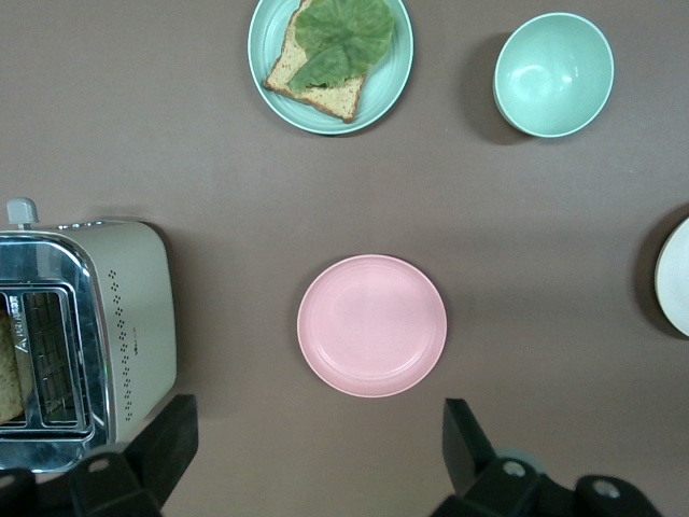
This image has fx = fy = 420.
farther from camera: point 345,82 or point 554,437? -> Point 554,437.
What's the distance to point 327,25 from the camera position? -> Roughly 492 mm.
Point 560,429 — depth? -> Roughly 600 mm.
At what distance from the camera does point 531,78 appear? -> Roughly 511 mm.
